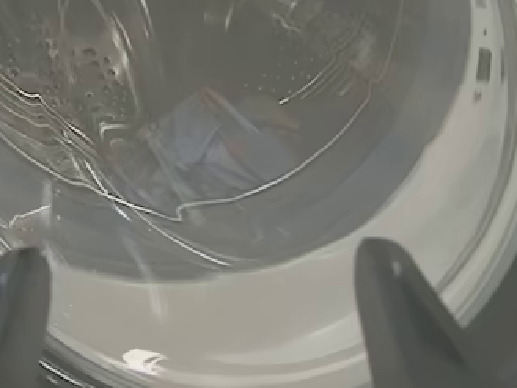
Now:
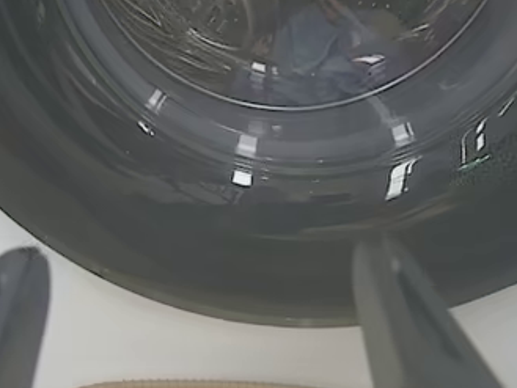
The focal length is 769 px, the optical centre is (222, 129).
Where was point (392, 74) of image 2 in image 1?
[279, 168]
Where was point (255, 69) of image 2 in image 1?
[139, 157]
